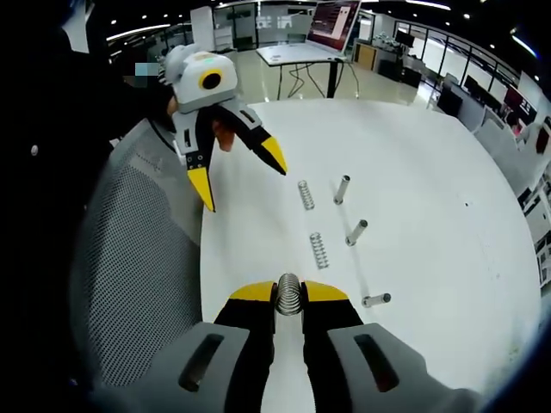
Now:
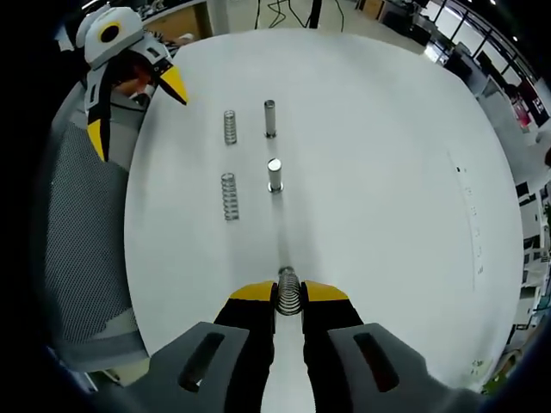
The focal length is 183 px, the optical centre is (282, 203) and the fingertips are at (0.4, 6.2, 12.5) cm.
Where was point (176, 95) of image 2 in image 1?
[276, 164]
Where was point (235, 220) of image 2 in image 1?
[325, 268]
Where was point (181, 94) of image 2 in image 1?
[282, 164]
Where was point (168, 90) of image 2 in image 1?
[264, 158]
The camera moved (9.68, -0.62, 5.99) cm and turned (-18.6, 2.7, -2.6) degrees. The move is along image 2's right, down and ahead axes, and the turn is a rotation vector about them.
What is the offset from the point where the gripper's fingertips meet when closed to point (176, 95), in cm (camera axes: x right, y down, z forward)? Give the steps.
Match in image 1: (276, 164)
Lens distortion: too large to triangulate
Depth ≈ 14.1 cm
Right of the camera ≈ -11.0 cm
Down from the camera ≈ -11.2 cm
Offset = (right, down, depth) − fingertips = (-11.0, -11.2, 14.1) − (0.4, 6.2, 12.5) = (-11.4, -17.4, 1.6) cm
Would the fingertips close on that exact spot? no
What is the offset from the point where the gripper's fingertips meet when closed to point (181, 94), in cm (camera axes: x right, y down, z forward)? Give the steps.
Match in image 1: (282, 164)
Lens distortion: too large to triangulate
Depth ≈ 14.2 cm
Right of the camera ≈ -10.5 cm
Down from the camera ≈ -11.2 cm
Offset = (right, down, depth) − fingertips = (-10.5, -11.2, 14.2) − (0.4, 6.2, 12.5) = (-10.9, -17.4, 1.7) cm
Would the fingertips close on that exact spot? no
